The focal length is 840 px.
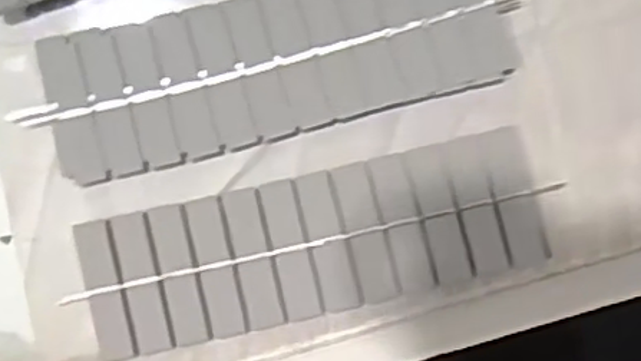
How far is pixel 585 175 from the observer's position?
24.2 cm

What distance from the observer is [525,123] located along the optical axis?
240 mm

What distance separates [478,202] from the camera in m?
0.238

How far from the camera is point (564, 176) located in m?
0.241

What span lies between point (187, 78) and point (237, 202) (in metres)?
0.038

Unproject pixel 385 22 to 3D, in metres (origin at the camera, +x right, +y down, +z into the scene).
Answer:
(0.018, -0.044, 0.235)

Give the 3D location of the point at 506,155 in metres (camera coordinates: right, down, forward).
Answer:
(0.053, -0.007, 0.239)

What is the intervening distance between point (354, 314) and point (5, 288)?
0.325ft

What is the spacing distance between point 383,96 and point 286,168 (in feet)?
0.112

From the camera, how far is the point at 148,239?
236mm

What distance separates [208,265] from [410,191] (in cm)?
6.0

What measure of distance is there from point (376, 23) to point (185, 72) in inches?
2.17

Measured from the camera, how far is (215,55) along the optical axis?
234 mm

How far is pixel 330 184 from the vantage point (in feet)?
0.780

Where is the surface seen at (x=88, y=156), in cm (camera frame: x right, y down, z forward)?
(-6.5, -0.7, 23.5)

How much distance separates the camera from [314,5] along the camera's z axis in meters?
0.235

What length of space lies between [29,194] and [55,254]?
0.019 m

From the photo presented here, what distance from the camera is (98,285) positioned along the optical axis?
235 mm
